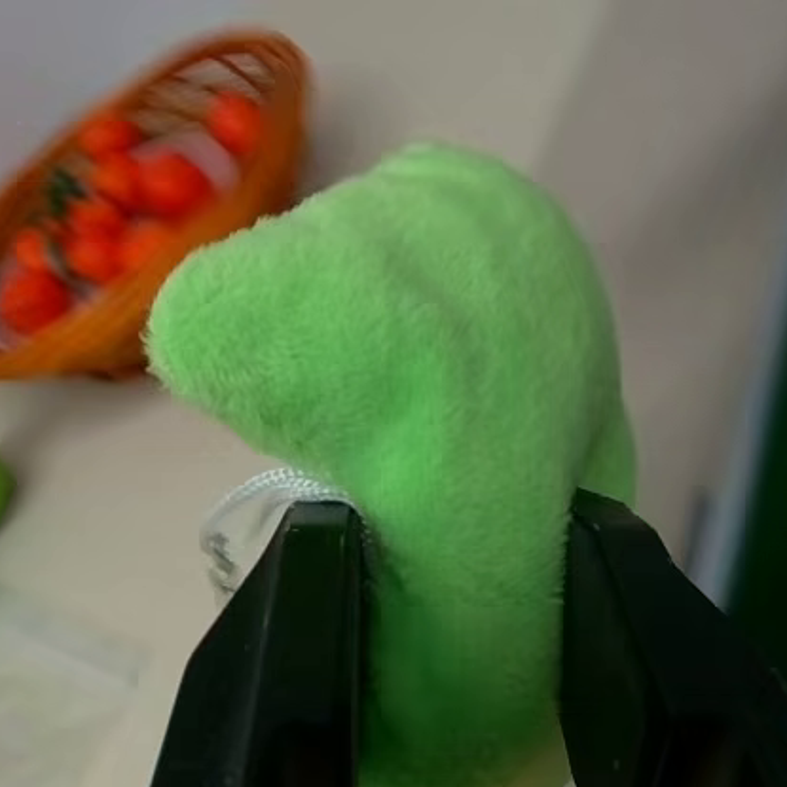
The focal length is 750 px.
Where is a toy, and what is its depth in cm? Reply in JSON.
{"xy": [429, 456], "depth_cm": 8.3}
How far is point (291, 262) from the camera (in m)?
0.085
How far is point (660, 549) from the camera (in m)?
0.077
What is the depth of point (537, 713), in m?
0.085
